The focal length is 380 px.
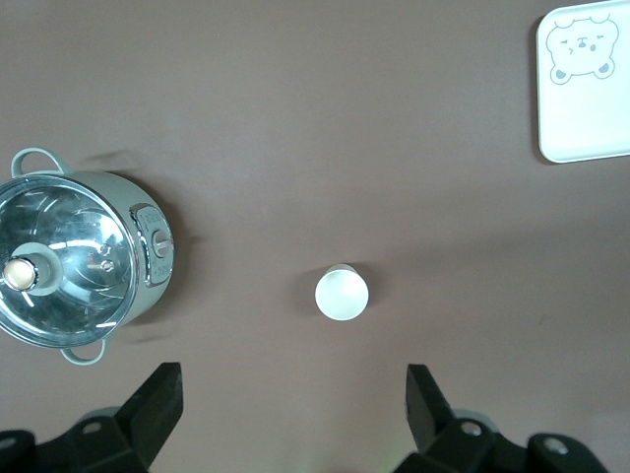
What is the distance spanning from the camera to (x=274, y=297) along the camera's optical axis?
2.125 ft

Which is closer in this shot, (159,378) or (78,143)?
(159,378)

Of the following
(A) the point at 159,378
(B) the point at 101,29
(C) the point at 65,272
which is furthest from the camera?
(B) the point at 101,29

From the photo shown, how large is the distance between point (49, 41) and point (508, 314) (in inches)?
33.83

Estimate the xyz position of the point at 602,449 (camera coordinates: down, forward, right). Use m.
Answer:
(0.366, 0.665, 0.499)

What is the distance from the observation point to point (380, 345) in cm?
65.3

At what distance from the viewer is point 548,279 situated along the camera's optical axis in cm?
62.2

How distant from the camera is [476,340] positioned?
2.112ft

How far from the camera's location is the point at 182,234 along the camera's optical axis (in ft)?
2.09

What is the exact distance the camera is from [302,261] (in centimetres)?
63.6

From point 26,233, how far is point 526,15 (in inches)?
31.42

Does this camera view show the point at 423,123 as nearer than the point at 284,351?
Yes

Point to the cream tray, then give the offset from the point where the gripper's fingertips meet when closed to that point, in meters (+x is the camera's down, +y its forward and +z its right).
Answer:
(591,117), offset (-0.250, 0.413, 0.427)

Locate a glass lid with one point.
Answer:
(73,258)

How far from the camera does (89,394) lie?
0.69 metres

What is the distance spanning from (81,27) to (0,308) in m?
0.44

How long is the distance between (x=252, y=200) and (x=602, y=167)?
21.84 inches

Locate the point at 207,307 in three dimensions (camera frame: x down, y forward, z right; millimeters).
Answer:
(115, 655, -191)

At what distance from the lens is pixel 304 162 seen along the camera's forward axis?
0.61 meters
